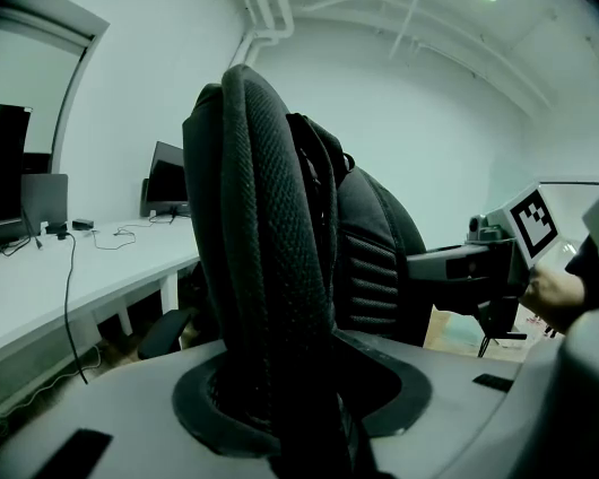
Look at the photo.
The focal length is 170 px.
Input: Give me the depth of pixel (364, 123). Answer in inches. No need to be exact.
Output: Maybe 63 inches.
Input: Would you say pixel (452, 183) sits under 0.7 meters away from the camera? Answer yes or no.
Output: No
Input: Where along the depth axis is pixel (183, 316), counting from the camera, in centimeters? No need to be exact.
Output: Approximately 51 centimeters.
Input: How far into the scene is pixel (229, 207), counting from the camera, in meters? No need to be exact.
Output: About 0.06 meters.
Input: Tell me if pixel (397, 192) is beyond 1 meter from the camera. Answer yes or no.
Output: Yes
